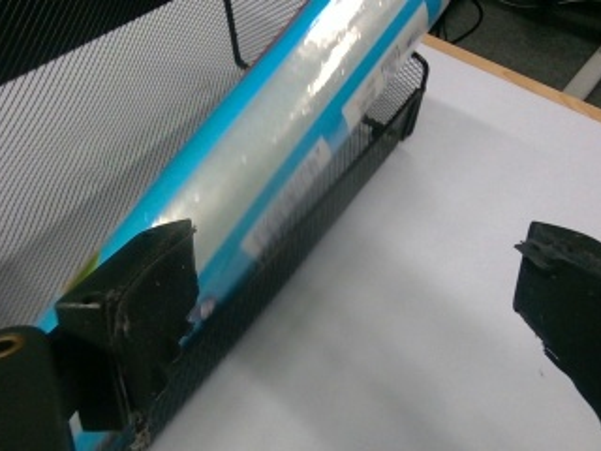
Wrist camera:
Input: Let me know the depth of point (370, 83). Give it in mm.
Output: approx. 192mm
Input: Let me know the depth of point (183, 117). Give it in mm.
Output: approx. 341mm
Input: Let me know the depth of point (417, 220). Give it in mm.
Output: approx. 277mm
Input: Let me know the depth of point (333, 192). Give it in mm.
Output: approx. 220mm
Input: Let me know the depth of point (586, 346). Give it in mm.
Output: approx. 71mm
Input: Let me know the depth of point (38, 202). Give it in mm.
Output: approx. 297mm
